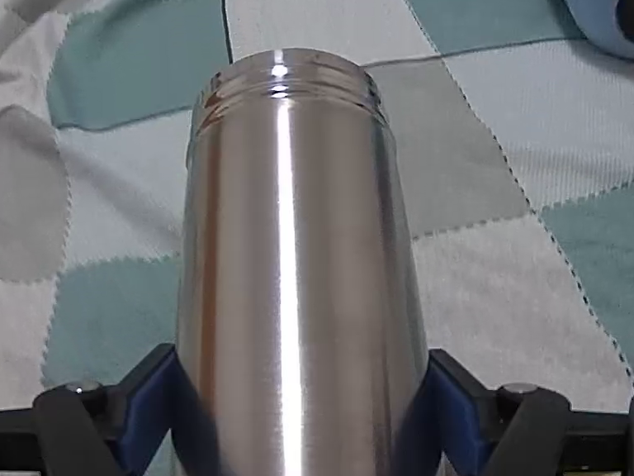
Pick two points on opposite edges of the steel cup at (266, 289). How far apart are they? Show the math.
Physical size ≈ 5.4 cm
Opposite edges: (180, 288), (418, 291)
Size in the image = √((418 - 180)² + (291 - 288)²) = 238 px
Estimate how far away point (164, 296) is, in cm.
21.5
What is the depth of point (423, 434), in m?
0.12
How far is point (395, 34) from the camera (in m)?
0.30
